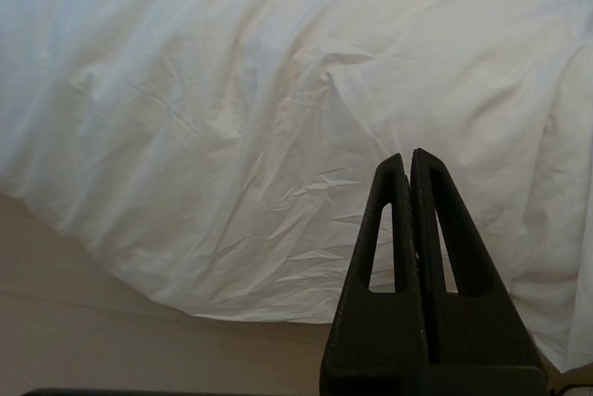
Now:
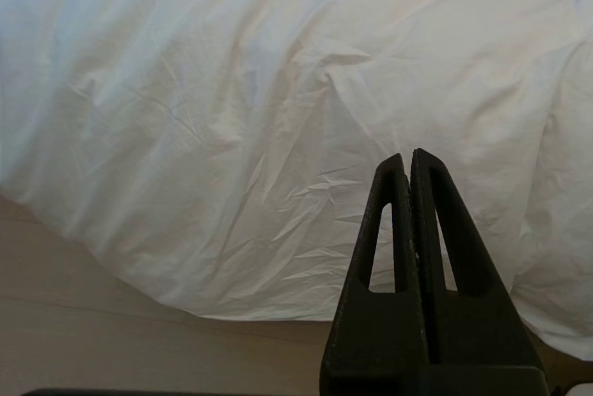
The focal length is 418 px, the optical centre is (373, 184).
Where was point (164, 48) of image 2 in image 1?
[164, 43]
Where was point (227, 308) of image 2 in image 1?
[222, 306]
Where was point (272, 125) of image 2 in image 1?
[271, 123]
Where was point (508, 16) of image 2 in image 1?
[509, 18]
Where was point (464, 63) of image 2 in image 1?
[464, 64]
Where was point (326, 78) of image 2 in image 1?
[327, 77]
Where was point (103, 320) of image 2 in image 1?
[96, 317]
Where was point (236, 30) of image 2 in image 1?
[237, 27]
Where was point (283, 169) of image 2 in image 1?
[281, 167]
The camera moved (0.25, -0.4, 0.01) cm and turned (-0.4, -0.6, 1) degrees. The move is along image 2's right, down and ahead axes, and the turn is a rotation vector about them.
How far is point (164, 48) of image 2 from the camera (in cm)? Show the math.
In image 1: (164, 43)
Lens distortion: small
Corrected for the turn = (164, 43) rotated by (0.4, 0.6, -1) degrees = (167, 44)
Shift in y = 44 - 48 = -4 px, too small to triangulate
Depth by eye ~ 47.6 cm
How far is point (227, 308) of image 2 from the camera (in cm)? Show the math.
In image 1: (222, 306)
Lens distortion: small
Corrected for the turn = (222, 306) rotated by (0.4, 0.6, -1) degrees = (229, 305)
Shift in y = 305 - 308 = -3 px, too small to triangulate
Depth by eye ~ 55.9 cm
